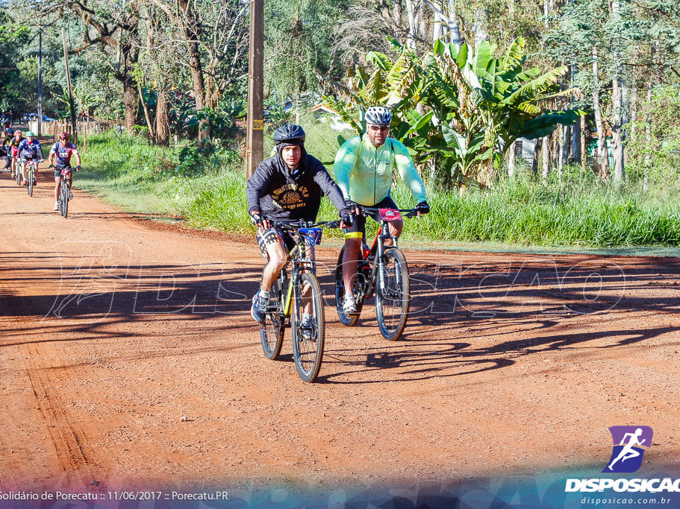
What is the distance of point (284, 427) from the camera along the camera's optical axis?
5.35m

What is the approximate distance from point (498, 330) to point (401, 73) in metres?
11.7

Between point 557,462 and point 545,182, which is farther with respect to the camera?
point 545,182

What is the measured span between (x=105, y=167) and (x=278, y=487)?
32.1m

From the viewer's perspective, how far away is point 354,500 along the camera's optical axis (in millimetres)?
4178

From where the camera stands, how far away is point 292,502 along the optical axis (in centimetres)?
417

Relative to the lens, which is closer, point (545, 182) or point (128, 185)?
point (545, 182)

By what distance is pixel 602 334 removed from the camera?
8.11 meters

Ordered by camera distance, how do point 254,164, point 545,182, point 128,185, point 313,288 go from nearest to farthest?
point 313,288, point 254,164, point 545,182, point 128,185

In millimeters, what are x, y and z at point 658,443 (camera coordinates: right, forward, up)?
(1973, 5013, -1169)

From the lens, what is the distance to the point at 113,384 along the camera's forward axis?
6.30 metres

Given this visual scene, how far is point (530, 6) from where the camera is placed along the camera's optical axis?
32379 mm

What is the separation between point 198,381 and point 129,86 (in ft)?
134

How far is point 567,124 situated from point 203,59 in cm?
2816

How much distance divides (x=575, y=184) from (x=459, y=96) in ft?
12.8

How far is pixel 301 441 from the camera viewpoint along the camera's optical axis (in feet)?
16.7

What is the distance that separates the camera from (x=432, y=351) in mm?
7429

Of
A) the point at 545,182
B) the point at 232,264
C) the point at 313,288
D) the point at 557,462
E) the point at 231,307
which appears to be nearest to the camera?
the point at 557,462

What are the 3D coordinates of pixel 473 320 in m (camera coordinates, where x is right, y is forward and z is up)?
(1.46, 8.84, -0.72)

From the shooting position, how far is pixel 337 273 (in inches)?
330

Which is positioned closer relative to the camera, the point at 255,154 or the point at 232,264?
the point at 232,264

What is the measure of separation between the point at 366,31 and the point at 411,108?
53.2 ft

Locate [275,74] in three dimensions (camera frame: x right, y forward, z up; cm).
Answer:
(-358, 4426, 991)
